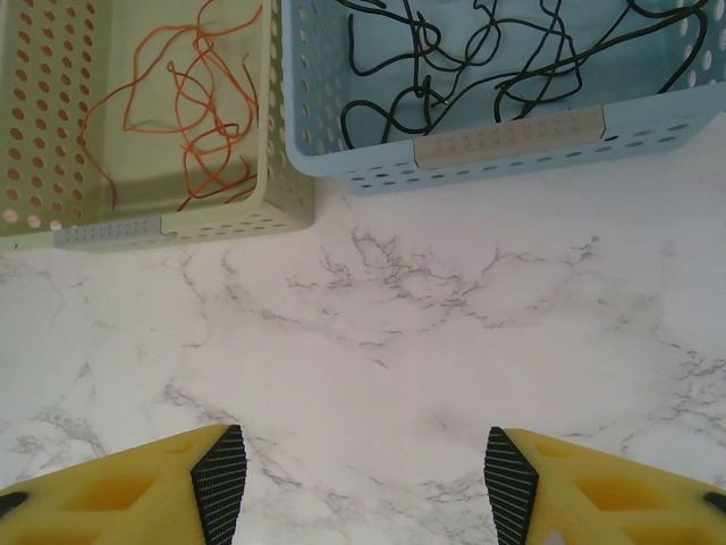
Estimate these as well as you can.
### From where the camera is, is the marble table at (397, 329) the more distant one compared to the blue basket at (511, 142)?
yes

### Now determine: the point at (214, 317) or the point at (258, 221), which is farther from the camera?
point at (214, 317)

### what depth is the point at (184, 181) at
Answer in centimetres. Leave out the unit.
34.3

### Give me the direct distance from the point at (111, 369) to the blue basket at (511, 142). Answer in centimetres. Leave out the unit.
32.7

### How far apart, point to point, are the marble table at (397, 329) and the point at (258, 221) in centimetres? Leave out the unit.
10.8

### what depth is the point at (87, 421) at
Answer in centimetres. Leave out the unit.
34.5

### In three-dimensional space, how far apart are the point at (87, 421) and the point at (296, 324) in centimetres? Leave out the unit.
19.3

